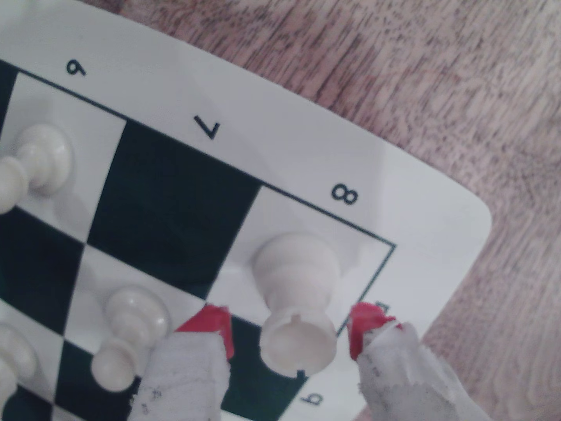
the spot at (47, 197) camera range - 4.5 inches
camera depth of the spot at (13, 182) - 3.5 inches
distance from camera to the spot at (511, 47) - 3.9 inches
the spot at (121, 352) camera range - 4.1 inches
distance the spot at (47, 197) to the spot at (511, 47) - 4.9 inches
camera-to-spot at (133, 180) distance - 4.5 inches
